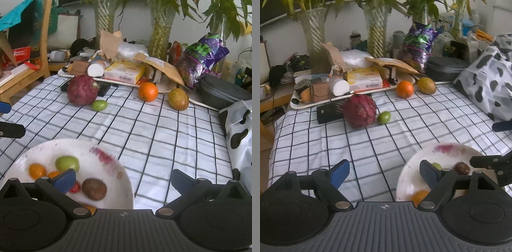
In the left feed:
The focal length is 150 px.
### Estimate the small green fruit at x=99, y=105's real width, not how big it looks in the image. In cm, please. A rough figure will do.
4

